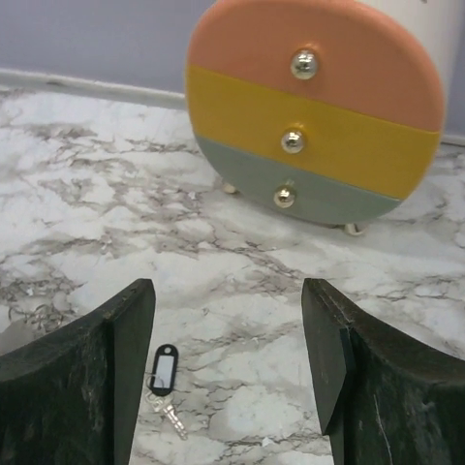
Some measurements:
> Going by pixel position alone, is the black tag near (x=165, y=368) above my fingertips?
No.
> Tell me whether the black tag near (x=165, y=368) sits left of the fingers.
Yes
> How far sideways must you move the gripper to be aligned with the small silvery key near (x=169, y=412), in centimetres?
6.3 cm to the left to line up with the small silvery key near (x=169, y=412).
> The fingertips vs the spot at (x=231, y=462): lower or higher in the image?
The fingertips are higher in the image.
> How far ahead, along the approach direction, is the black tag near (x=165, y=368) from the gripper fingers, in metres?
Estimated 0.074 m.
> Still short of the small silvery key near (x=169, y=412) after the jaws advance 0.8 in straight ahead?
Yes
